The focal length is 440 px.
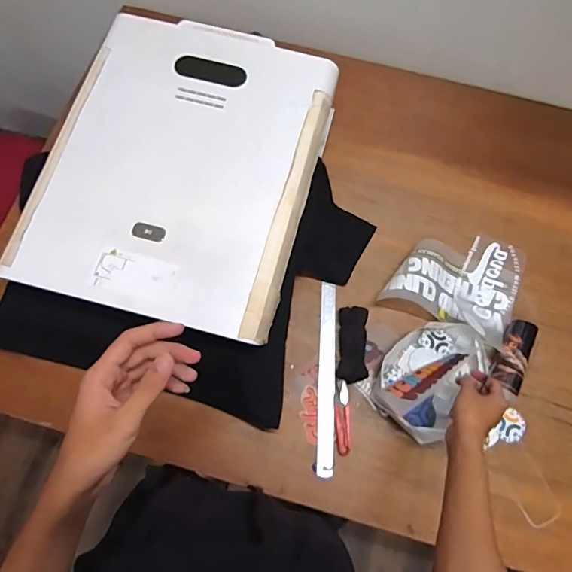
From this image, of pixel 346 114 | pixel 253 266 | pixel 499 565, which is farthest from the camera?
pixel 346 114

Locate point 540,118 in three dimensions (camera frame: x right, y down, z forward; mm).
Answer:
(553, -364, 953)

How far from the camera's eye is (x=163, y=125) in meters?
0.699

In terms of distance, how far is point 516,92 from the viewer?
3.196ft

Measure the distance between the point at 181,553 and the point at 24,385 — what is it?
483mm

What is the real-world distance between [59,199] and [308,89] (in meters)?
0.430

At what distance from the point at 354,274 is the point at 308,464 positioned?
13.59 inches

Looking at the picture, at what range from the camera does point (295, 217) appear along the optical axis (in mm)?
678

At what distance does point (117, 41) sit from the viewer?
0.756 metres

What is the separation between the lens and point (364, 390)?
2.467 ft

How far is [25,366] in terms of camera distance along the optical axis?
749 mm

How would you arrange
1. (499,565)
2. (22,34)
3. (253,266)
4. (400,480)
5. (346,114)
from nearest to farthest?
(499,565) → (253,266) → (400,480) → (346,114) → (22,34)

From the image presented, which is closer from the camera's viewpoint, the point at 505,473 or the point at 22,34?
the point at 505,473

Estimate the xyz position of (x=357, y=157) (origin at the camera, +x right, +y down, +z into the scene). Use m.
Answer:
(0.146, -0.263, 0.901)

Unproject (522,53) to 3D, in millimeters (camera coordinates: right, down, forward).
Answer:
(502, -493, 932)

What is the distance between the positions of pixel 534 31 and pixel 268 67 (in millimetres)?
590

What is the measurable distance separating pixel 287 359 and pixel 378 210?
13.62 inches

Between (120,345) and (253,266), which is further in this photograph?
(253,266)

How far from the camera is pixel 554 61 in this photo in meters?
0.917

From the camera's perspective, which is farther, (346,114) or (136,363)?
(346,114)

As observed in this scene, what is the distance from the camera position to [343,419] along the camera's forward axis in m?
0.737

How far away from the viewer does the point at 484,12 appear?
0.930 metres

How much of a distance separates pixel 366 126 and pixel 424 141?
12.8 centimetres
